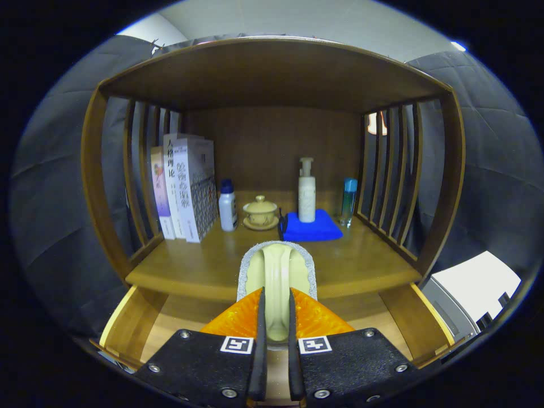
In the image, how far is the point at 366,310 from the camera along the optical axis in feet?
0.960

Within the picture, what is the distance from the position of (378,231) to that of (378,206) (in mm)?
74

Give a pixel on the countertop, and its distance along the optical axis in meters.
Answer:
[192,266], 0.296 meters

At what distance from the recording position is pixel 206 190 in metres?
0.438

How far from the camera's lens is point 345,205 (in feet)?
1.503

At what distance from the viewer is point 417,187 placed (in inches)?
10.69

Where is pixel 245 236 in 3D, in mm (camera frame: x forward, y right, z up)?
(417, -62, -84)

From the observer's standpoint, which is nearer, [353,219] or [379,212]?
[379,212]

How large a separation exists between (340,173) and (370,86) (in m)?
0.321

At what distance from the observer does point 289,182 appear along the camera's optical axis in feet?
1.730

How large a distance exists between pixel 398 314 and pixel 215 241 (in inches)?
17.07

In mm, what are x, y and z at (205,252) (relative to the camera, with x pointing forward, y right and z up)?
(343, -134, -110)

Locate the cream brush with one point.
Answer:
(277, 266)

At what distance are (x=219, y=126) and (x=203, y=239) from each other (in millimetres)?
351

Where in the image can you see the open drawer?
[120, 318]

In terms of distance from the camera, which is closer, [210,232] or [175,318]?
[175,318]

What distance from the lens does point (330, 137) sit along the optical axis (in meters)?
0.486

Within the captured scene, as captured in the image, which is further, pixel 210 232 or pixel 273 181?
pixel 273 181

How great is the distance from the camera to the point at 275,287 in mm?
125

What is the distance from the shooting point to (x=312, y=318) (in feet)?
0.276
